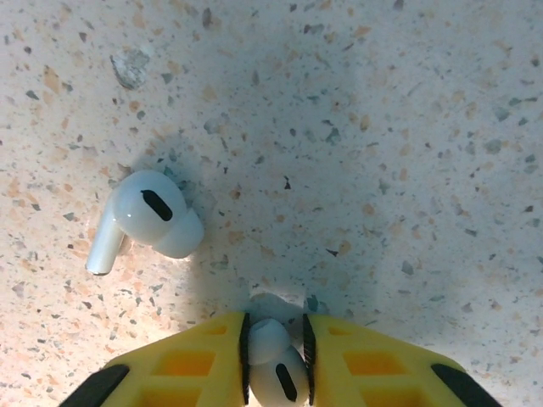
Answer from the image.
Q: Measure pixel (287,181) to the white earbud at (277,374), straight line.
A: Taking depth into account, pixel (287,181) and the white earbud at (277,374) are 48 mm apart.
Q: What's the distance from my viewpoint to the white earbud at (277,374)?
A: The estimated depth of the white earbud at (277,374) from the camera is 82 mm.
Q: Where along the depth axis is pixel (523,94), counting from the camera?
A: Pixel (523,94) sits 71 mm from the camera.
Q: How far back from the lens is pixel (198,317)?
A: In this image, the depth of pixel (198,317) is roughly 93 mm.
Q: 42 mm — is pixel (287,181) closer than that to the camera?
A: Nope
Q: Compute the norm of the vector from pixel (198,317) to pixel (523,94).
A: Pixel (198,317) and pixel (523,94) sit about 96 mm from each other.
Q: what depth is pixel (471,146) at
A: Pixel (471,146) has a depth from the camera of 75 mm.
Q: What is the distance between the camera and pixel (203,372)?
A: The distance between the camera and pixel (203,372) comes out to 71 mm.
